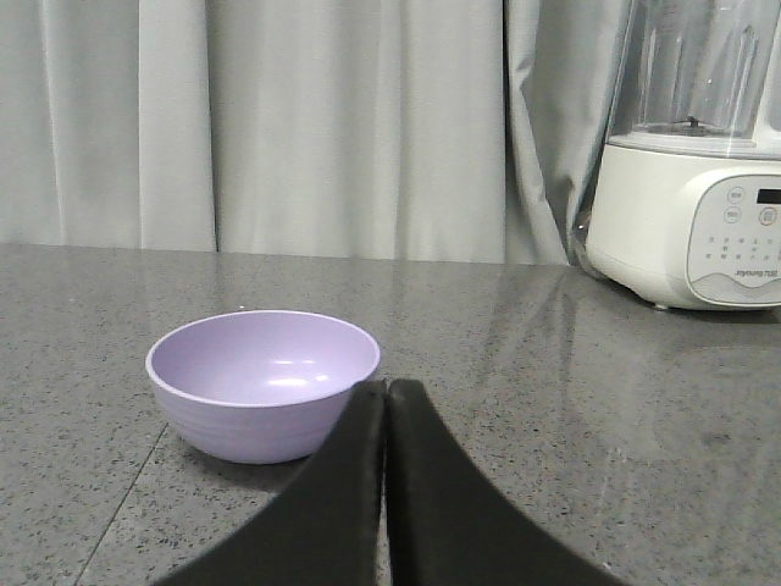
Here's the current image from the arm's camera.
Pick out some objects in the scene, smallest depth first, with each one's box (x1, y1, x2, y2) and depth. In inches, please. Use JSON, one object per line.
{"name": "purple bowl", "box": [146, 310, 381, 464], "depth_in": 15.9}
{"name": "white blender", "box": [586, 0, 781, 310], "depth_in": 23.4}
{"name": "white curtain", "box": [0, 0, 626, 262], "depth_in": 30.6}

